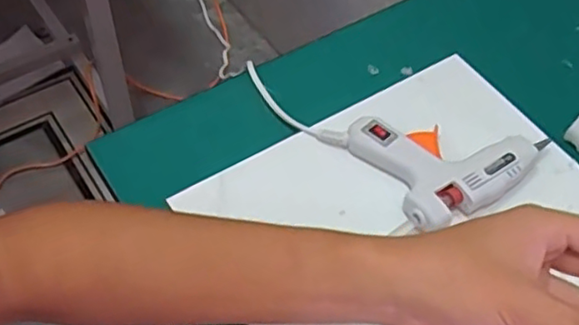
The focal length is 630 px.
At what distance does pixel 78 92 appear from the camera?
1.558m

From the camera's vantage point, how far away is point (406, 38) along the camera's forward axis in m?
0.607

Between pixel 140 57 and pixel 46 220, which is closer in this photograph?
pixel 46 220

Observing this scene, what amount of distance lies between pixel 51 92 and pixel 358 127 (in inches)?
49.32

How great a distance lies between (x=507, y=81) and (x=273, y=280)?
37.7 cm

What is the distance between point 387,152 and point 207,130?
0.161 m

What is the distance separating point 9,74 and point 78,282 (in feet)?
4.118

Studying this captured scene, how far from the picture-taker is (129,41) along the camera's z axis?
5.908ft

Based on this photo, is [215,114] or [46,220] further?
[215,114]

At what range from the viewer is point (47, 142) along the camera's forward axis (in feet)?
5.069

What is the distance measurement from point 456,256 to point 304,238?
0.077m

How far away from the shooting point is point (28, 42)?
67.50 inches

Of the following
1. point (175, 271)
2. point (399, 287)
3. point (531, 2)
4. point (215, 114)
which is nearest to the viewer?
point (399, 287)

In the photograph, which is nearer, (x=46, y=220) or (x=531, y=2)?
(x=46, y=220)

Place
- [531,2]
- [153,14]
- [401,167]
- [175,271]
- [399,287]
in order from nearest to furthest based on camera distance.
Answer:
[399,287]
[175,271]
[401,167]
[531,2]
[153,14]

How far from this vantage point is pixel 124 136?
1.730 feet

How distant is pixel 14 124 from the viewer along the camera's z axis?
152.3cm

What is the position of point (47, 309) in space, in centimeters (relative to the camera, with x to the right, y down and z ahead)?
(-13.9, 8.4, 35.9)

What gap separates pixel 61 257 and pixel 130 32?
60.58 inches

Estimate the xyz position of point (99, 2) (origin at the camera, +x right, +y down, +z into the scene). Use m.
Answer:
(-0.343, -0.288, 1.142)

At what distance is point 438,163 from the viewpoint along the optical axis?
0.485 m

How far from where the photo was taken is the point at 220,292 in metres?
0.338

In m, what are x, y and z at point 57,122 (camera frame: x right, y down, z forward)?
(-0.571, -0.099, 1.551)
